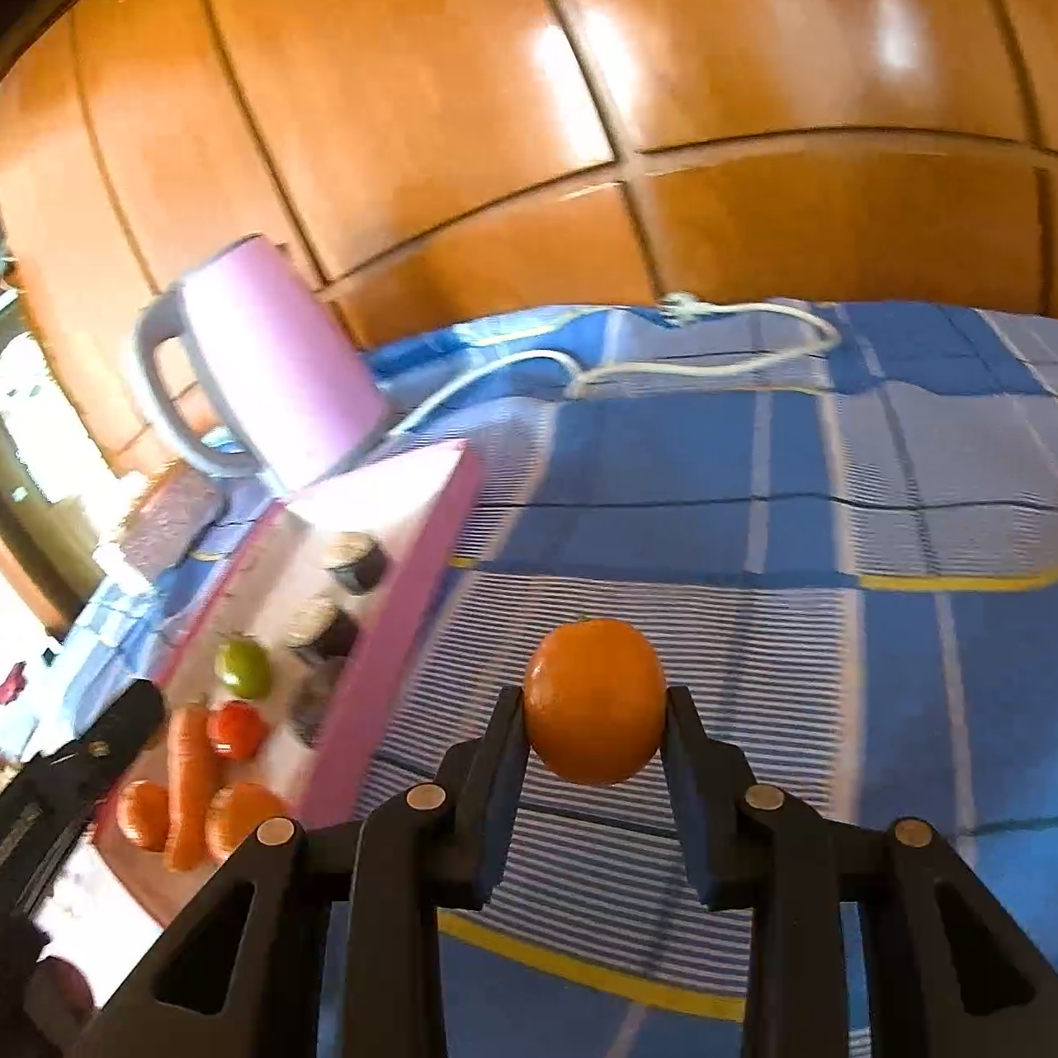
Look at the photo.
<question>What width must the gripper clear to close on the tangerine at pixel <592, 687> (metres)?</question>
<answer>Looks like 0.031 m.</answer>
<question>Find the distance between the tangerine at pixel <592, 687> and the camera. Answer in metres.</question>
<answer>The depth is 0.105 m.</answer>
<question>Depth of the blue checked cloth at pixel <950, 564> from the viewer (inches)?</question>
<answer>Approximately 6.8 in.</answer>
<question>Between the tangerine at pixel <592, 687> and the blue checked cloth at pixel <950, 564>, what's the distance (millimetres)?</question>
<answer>Somewhere around 165 mm.</answer>
